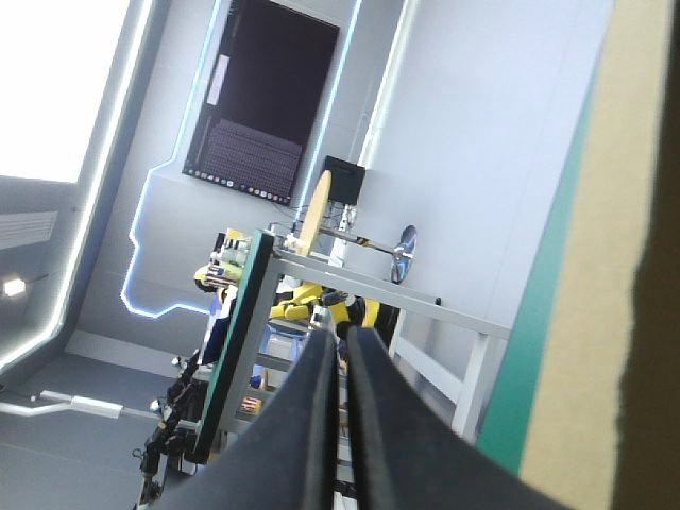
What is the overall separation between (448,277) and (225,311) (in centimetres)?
119.7

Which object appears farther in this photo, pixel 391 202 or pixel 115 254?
pixel 115 254

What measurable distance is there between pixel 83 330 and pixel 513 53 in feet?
18.858

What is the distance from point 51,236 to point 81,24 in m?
2.167

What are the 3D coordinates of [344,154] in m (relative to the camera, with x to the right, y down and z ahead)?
(0.112, -0.937, 6.589)

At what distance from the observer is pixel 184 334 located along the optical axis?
645.4 cm

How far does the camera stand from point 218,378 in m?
1.753

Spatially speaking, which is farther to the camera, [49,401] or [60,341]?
[60,341]

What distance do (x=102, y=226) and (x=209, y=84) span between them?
2.137m

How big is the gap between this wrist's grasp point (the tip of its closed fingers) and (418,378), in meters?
2.677

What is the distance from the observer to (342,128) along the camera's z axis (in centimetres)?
657.8

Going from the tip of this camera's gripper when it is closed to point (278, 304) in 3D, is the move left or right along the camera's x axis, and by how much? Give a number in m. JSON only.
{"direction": "left", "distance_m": 0.397}

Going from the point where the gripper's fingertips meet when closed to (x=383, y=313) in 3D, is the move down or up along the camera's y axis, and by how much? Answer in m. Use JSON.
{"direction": "down", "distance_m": 0.531}

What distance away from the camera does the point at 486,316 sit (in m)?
2.241

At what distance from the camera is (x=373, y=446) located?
76mm

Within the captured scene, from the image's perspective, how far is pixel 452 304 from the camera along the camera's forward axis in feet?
8.708

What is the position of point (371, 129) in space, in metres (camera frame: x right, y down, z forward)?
(0.435, -1.227, 6.435)

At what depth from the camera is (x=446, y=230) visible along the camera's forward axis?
3017mm

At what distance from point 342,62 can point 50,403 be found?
528.5cm

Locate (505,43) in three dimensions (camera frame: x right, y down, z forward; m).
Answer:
(0.907, -0.998, 2.837)

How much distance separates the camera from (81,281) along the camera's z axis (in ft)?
20.310

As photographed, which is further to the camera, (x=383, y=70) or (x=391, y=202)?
(x=383, y=70)

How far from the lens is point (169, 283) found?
21.079 ft

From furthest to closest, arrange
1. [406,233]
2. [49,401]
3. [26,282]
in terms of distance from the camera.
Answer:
1. [26,282]
2. [406,233]
3. [49,401]

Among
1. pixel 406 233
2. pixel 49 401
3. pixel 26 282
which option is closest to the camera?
pixel 49 401

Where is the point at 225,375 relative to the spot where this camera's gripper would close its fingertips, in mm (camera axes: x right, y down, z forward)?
(-368, 458, 1637)

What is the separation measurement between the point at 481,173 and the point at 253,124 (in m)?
4.243
